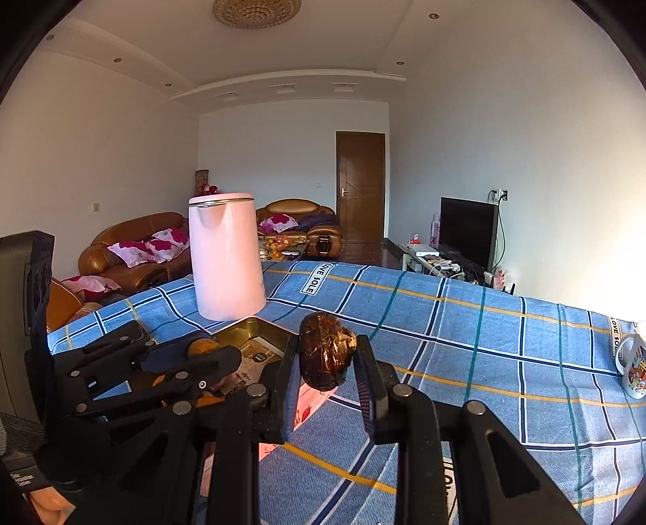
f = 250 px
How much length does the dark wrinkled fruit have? Around 3.6 centimeters
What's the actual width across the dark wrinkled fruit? Around 2.4 centimeters
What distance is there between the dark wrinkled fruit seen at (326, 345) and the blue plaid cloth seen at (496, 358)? Around 31.3 centimeters
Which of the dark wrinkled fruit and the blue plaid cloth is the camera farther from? The blue plaid cloth
